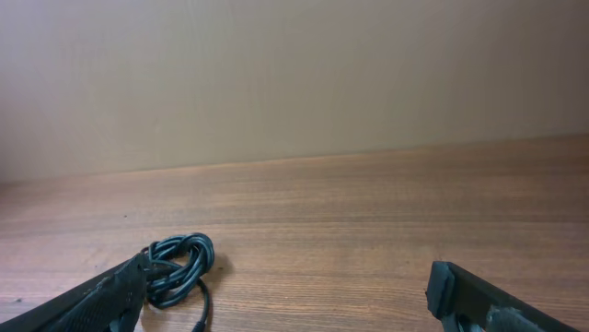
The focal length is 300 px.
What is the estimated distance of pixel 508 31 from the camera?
19.10 inches

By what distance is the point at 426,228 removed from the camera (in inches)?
14.97

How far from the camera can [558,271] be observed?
0.960ft

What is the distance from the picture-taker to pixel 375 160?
57.5 cm

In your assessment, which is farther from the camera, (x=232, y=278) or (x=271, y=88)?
(x=271, y=88)

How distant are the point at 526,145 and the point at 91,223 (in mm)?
794

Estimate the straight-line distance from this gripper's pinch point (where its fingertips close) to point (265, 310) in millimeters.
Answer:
245

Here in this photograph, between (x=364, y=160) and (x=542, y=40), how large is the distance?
0.346m

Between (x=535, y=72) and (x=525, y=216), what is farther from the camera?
(x=535, y=72)

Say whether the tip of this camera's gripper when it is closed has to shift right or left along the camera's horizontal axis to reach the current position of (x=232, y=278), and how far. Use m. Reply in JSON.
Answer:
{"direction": "left", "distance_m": 0.071}

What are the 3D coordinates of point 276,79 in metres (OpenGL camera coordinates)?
(-0.029, 0.167, -0.586)

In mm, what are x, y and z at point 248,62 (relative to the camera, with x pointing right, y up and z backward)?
(-84, 200, -579)

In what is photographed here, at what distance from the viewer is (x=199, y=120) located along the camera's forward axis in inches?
25.70

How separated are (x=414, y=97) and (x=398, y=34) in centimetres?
11.7

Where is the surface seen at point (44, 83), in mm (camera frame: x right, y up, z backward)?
(-566, 187, -677)

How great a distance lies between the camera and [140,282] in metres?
0.091

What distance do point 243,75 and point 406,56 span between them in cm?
30.7

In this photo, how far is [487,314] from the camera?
70 millimetres

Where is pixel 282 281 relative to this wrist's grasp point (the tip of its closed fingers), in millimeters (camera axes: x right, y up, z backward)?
(-11, -98, -246)

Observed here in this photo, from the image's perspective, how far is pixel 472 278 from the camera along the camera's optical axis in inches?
3.09

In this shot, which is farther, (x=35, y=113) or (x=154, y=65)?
(x=35, y=113)

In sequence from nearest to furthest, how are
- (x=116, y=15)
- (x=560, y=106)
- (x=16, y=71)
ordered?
(x=560, y=106), (x=116, y=15), (x=16, y=71)

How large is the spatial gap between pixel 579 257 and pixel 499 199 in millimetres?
115

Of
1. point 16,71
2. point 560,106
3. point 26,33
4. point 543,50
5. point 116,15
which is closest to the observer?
point 543,50

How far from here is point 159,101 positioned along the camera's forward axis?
0.649m

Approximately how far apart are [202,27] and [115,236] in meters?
0.404

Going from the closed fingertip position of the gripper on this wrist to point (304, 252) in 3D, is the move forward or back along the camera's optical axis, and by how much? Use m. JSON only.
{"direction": "forward", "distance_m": 0.284}
